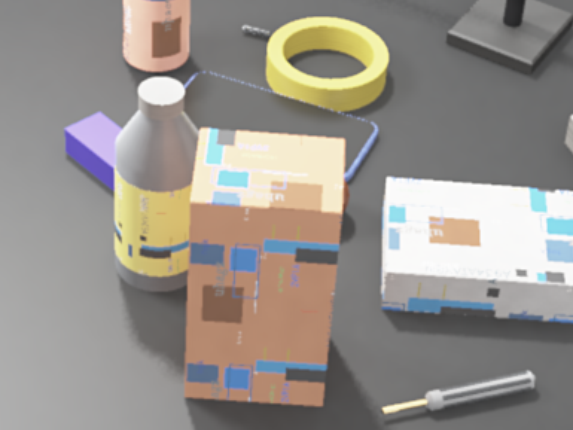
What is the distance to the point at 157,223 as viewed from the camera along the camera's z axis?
118.6 cm

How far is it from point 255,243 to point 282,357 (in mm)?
100

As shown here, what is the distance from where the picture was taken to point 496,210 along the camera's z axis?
1257mm

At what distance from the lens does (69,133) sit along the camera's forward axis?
1321 millimetres

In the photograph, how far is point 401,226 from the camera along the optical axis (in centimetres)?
123.7

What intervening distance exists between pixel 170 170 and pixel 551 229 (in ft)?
0.94

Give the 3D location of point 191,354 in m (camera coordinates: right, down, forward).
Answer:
(-0.061, 0.090, 1.127)

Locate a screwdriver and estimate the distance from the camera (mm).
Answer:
(472, 392), 1154 mm

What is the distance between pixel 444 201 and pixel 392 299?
9.1cm

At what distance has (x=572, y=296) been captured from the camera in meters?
1.21

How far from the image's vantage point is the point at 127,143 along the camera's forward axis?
1.16m

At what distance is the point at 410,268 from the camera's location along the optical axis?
1205 millimetres

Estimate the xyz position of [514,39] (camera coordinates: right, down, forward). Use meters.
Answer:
(0.194, -0.150, 1.462)

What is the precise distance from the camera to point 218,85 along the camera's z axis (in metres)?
1.40
